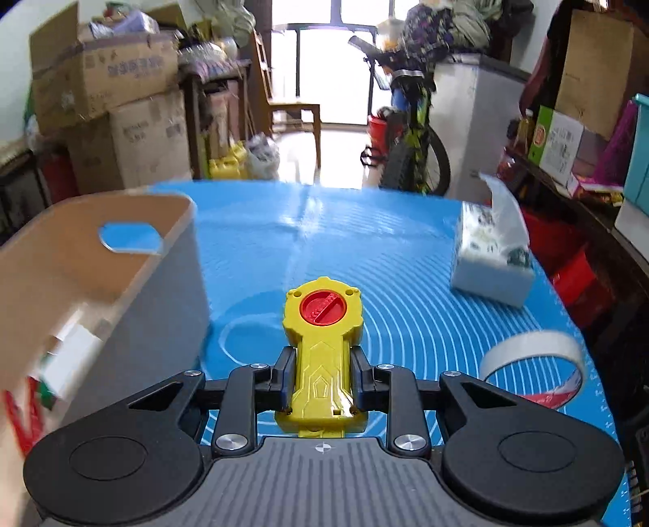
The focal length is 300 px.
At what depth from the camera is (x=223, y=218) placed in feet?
1.342

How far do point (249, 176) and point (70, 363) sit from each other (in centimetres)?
161.4

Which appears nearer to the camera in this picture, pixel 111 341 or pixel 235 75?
pixel 111 341

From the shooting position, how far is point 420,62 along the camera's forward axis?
939 mm

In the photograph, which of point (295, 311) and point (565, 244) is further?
point (565, 244)

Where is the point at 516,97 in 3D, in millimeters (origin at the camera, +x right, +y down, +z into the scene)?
(828, -808, 910)

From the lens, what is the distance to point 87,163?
0.664 meters

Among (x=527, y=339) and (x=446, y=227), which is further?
(x=446, y=227)

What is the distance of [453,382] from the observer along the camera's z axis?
81 millimetres

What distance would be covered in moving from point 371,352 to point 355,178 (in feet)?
5.562

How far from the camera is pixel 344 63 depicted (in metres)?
2.335

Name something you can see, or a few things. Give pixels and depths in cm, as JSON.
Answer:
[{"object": "tape roll", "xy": [536, 365], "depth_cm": 23.0}, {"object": "red cap", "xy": [323, 308], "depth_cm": 14.8}, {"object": "basket", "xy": [170, 260], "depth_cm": 16.1}, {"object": "tissue pack", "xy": [491, 260], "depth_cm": 27.2}, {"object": "bicycle", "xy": [410, 134], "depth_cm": 82.4}]

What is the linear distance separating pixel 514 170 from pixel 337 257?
40.90 inches

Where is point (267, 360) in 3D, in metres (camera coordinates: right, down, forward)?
(-0.045, 0.061, 0.237)

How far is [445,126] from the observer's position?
1.355 m

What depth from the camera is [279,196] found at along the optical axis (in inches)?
18.28

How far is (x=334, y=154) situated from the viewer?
6.927ft

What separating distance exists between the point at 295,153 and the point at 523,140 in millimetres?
1557
